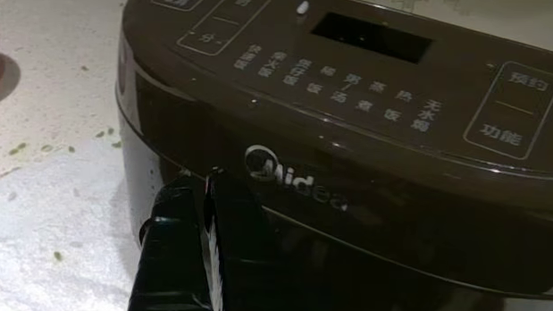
[request] Of the spot at (379, 143) and the spot at (247, 47), which sits deeper in the scene?
(A) the spot at (379, 143)
(B) the spot at (247, 47)
[reply] B
[request] Does the spot at (203, 0) or the spot at (406, 8) sit farther from the camera?
(A) the spot at (203, 0)
(B) the spot at (406, 8)
[reply] B
[request] I'm wondering how far the spot at (203, 0) is from the spot at (379, 143).
(A) 10.4 centimetres
(B) 18.7 centimetres
[reply] A
[request] camera distance: the spot at (40, 267) less than the spot at (332, 287)?
(A) No
(B) Yes
[reply] A
[request] I want to know how far the spot at (321, 90) is from the camera.
(A) 11.2 centimetres
(B) 21.1 centimetres
[reply] B
